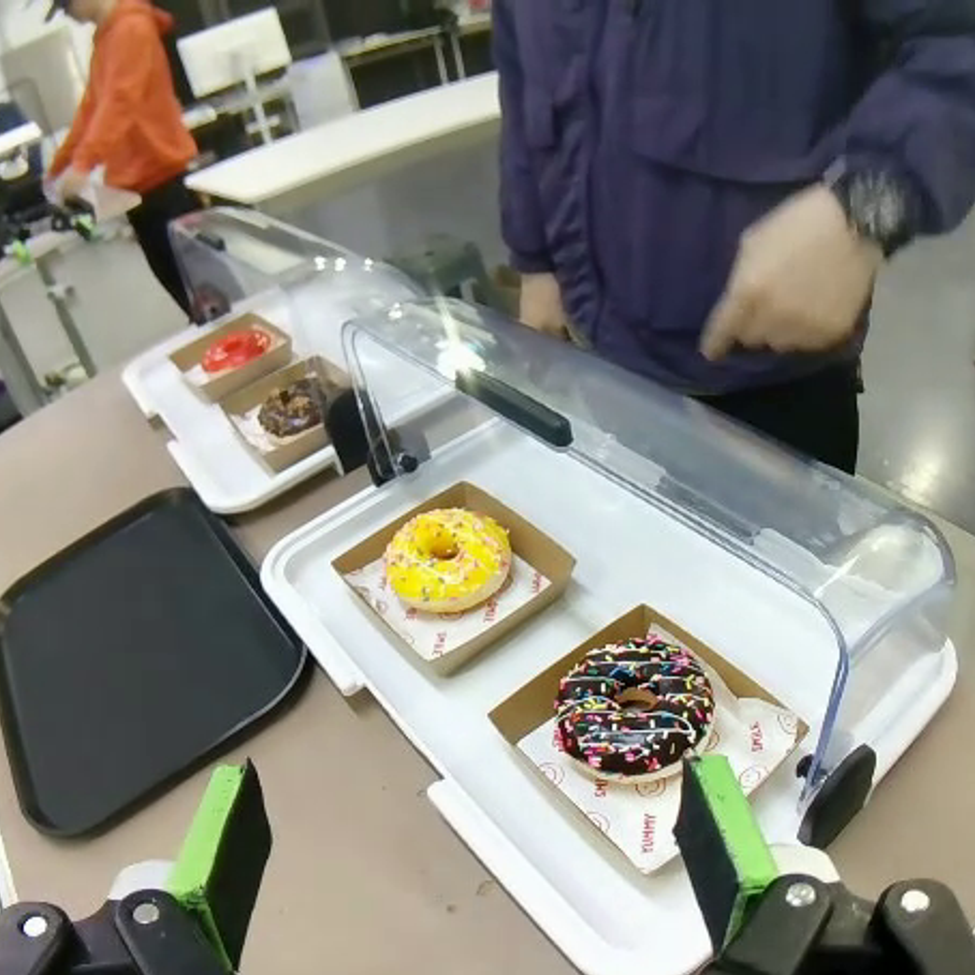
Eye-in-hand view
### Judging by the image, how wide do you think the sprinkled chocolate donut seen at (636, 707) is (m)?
~0.091 metres

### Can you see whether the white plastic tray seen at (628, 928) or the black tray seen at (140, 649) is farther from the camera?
the black tray

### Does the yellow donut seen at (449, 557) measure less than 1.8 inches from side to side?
nope

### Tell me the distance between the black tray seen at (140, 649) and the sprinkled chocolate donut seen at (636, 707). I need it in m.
~0.412 metres

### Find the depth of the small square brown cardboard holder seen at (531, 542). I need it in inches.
~22.5 inches

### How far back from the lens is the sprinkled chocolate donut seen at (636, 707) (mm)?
~438 millimetres

